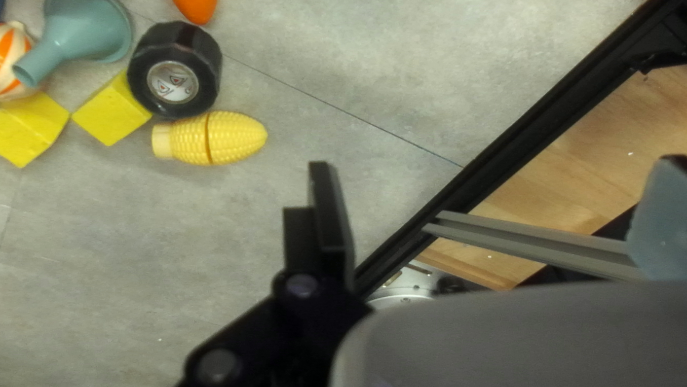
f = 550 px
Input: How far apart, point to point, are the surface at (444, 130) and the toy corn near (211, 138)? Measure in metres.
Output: 0.167 m
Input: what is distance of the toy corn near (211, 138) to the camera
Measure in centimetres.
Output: 35.4 cm
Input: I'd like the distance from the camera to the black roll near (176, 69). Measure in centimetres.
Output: 31.7 cm
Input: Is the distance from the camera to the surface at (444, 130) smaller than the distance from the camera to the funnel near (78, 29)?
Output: no
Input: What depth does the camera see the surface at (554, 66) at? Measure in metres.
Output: 0.366 m
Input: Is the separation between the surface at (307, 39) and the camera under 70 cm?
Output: yes
